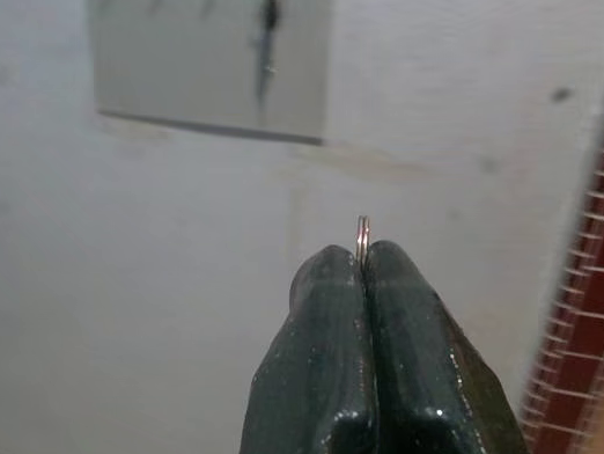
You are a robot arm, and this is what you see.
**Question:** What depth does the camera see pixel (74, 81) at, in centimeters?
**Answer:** 59.3 centimeters

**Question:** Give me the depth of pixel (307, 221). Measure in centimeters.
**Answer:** 55.8 centimeters

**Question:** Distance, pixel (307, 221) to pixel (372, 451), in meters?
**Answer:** 0.502 meters

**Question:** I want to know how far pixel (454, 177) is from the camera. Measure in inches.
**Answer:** 19.1 inches

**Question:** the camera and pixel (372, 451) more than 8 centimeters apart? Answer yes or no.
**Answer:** No

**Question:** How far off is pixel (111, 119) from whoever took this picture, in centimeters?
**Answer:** 59.6 centimeters

